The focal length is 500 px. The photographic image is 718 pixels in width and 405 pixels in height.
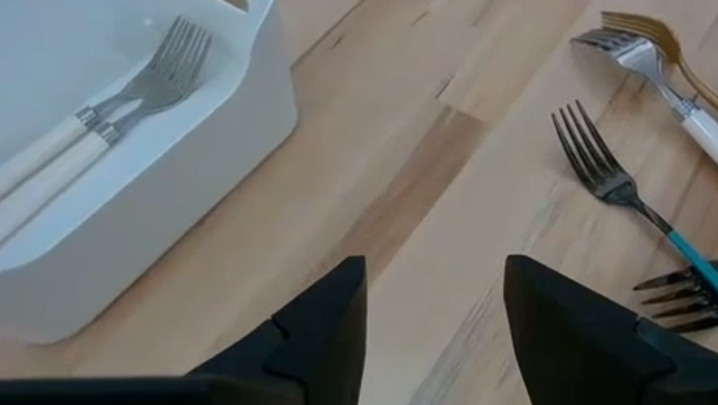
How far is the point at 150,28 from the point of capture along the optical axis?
1.048 ft

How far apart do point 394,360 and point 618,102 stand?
7.20 inches

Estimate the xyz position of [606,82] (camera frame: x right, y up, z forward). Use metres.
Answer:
(0.139, 0.068, 0.271)

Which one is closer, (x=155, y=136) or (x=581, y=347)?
(x=581, y=347)

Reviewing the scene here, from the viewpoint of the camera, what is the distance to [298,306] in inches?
3.19

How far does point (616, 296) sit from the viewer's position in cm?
21.2

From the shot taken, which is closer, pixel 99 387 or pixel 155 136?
pixel 99 387

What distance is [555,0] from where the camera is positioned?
31.1 centimetres

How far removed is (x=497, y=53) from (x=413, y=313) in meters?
0.17

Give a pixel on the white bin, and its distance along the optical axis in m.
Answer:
(155,200), 0.229 m

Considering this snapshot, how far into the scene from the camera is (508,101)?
0.28 meters

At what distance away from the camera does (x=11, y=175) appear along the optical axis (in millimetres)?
289

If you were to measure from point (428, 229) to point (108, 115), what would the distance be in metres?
0.20

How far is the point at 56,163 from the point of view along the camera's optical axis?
291 millimetres

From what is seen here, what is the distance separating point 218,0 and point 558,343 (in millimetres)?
262

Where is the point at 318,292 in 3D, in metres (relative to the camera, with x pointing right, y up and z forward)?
(-0.007, -0.015, 0.086)

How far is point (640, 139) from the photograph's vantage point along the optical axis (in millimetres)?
250

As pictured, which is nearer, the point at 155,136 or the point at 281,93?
the point at 281,93
